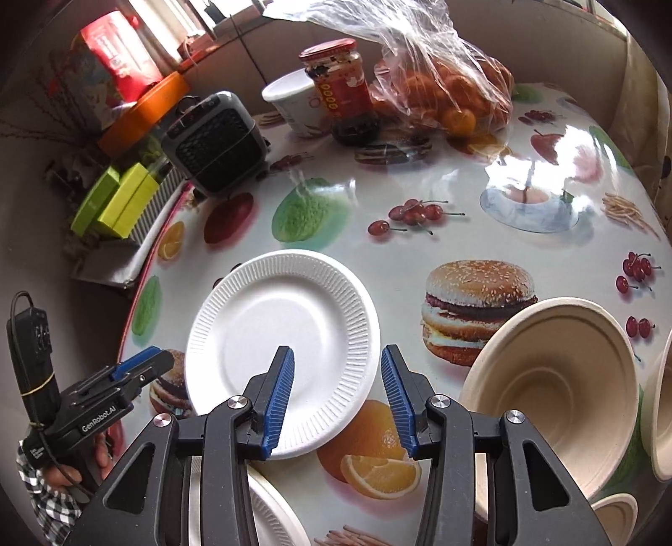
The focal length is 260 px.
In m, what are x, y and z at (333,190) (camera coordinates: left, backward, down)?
(0.002, -0.265, -0.102)

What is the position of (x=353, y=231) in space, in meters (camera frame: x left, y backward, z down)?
(-0.016, -0.233, -0.050)

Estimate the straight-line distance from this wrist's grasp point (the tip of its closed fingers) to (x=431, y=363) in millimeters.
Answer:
75

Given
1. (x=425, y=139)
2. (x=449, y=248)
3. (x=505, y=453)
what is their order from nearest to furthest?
1. (x=505, y=453)
2. (x=449, y=248)
3. (x=425, y=139)

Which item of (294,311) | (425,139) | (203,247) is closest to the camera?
(294,311)

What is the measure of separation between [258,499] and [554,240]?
318mm

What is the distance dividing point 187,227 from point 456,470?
0.412 m

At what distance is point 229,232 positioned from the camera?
29.4cm

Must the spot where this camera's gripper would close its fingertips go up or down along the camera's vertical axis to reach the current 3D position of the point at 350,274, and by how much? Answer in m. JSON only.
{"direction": "up", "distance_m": 0.045}

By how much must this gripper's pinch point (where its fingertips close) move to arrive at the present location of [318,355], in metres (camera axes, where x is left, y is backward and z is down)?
(0.014, -0.062, 0.016)

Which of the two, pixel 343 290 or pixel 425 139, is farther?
pixel 425 139

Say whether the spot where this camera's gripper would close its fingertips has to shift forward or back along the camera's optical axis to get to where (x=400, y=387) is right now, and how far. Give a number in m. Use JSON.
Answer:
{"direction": "back", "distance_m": 0.042}

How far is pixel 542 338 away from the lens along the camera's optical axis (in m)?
0.112

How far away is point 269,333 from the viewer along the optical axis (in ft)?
0.694

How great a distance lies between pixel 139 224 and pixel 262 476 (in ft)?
1.596

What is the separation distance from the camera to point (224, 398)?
0.187 meters

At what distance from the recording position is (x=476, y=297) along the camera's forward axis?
171 mm

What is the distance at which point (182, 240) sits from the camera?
331mm

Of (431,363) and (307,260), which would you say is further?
(307,260)

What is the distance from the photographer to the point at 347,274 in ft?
0.665

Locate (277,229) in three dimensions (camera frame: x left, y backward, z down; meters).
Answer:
(0.061, -0.266, -0.059)

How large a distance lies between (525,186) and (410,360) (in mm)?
205

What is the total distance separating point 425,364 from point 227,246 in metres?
0.246

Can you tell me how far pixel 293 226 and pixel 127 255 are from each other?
434 millimetres

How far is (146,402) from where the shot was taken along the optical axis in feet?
0.762

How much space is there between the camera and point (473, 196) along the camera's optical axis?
20.8 centimetres

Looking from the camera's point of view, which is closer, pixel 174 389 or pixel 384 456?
pixel 384 456
